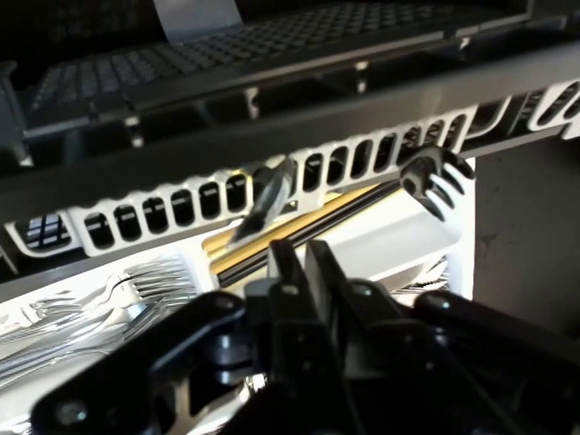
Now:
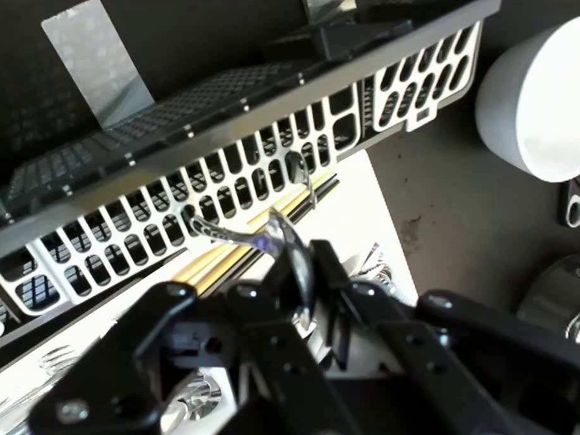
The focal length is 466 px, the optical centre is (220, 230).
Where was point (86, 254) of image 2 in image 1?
[119, 202]
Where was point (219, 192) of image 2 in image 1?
[309, 158]
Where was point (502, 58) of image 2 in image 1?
out of view
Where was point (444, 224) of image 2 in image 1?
[521, 248]
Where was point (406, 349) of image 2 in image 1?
on the gripper
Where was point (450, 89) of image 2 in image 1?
out of view
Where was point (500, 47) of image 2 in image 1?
out of view
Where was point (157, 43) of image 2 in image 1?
out of view
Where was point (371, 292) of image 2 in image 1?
on the gripper
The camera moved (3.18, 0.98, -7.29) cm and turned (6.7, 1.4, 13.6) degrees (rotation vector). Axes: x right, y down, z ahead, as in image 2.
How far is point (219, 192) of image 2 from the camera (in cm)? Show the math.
Match in image 1: (309, 158)
Lens distortion: small
Corrected for the turn = (309, 158) rotated by (-6.7, -1.4, -13.6) degrees = (284, 196)
Disparity in x = 284 - 219 = 65 px
Pixels from centre = 284 - 220 = 64 px
Depth = (focal length * move right - pixels from centre * move ahead) / disparity = (466 * 3.18 - 64 * (-7.29)) / 65 = (1481.88 - (-466.56)) / 65 = 1948.44 / 65 = 30.0 cm
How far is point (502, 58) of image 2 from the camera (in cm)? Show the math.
Match in image 1: out of view, so can't triangulate
Depth ≈ 48.6 cm
